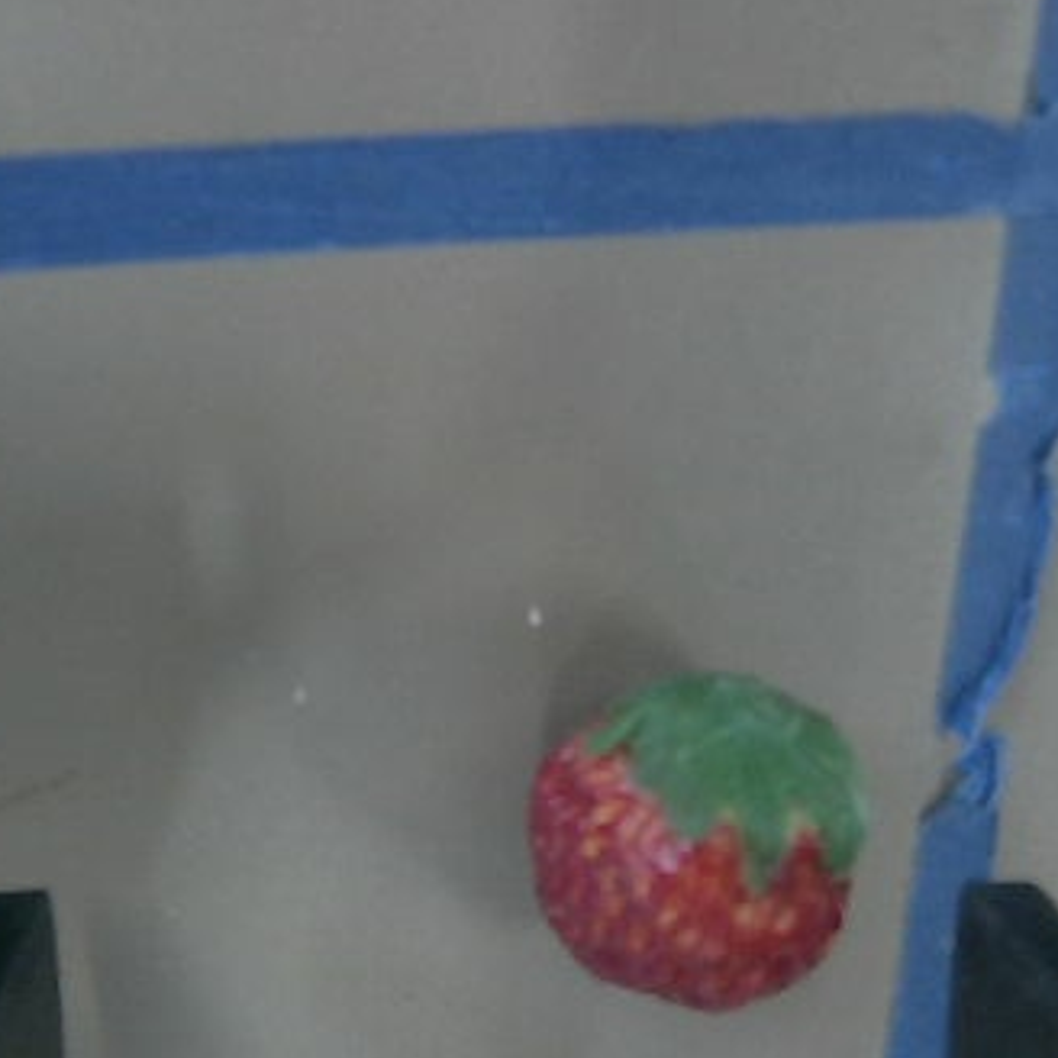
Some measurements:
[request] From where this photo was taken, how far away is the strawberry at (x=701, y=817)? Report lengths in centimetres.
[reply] 15.1
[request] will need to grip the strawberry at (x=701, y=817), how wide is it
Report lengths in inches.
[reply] 1.3
